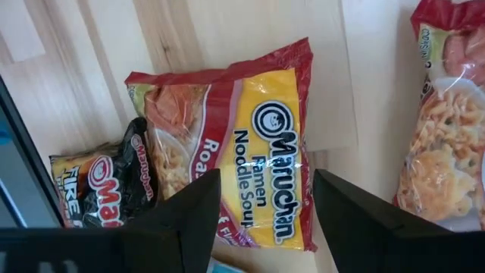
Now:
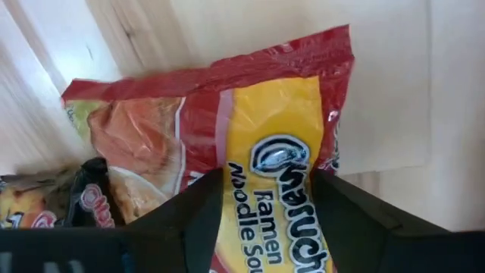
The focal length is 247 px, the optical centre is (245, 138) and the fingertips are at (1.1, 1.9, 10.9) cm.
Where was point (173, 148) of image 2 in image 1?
[198, 116]
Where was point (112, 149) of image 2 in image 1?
[157, 117]
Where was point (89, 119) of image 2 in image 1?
[145, 96]
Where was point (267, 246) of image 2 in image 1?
[257, 192]
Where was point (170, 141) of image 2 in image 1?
[198, 112]
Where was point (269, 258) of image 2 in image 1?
[257, 201]
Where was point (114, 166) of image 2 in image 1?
[157, 128]
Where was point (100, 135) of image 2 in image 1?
[151, 107]
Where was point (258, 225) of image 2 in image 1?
[252, 178]
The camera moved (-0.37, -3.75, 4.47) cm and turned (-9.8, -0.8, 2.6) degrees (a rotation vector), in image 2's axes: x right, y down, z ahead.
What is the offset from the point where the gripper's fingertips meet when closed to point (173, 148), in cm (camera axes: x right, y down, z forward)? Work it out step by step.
Match in image 1: (198, 116)
Lens distortion: small
With the camera's turn undone = (198, 116) rotated by (9.8, 0.8, -2.6) degrees = (198, 75)
Shift in y = 75 - 148 = -73 px
Pixels from centre = 75 - 138 = -63 px
Depth = (focal length * move down - pixels from centre * move ahead) / shift = (247 * (-3.75) - (-63) * 4.47) / (-73) = (-926.25 - (-281.61)) / (-73) = -644.64 / (-73) = 8.8 cm
Right of the camera = (x - centre x) * depth / focal length = (173 - 245) * 8.8 / 247 = -2.6 cm
Down from the camera = (y - centre y) * depth / focal length = (148 - 138) * 8.8 / 247 = 0.4 cm
Offset = (right, down, depth) - fingertips = (-2.6, 0.4, 8.8) - (1.1, 1.9, 10.9) = (-3.7, -1.5, -2.1) cm
Would the fingertips close on that exact spot? no
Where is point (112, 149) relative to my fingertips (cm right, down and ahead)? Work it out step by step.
Match in image 1: (157, 117)
Lens distortion: small
With the camera's turn undone = (157, 117) rotated by (9.8, 0.8, -2.6) degrees = (157, 78)
Shift in y = 78 - 149 = -71 px
Pixels from centre = 78 - 138 = -60 px
Depth = (focal length * move down - pixels from centre * move ahead) / shift = (247 * (-3.75) - (-60) * 4.47) / (-71) = (-926.25 - (-268.2)) / (-71) = -658.05 / (-71) = 9.3 cm
Right of the camera = (x - centre x) * depth / focal length = (112 - 245) * 9.3 / 247 = -5.0 cm
Down from the camera = (y - centre y) * depth / focal length = (149 - 138) * 9.3 / 247 = 0.4 cm
Offset = (right, down, depth) - fingertips = (-5.0, 0.4, 9.3) - (1.1, 1.9, 10.9) = (-6.1, -1.5, -1.6) cm
Would the fingertips close on that exact spot? no
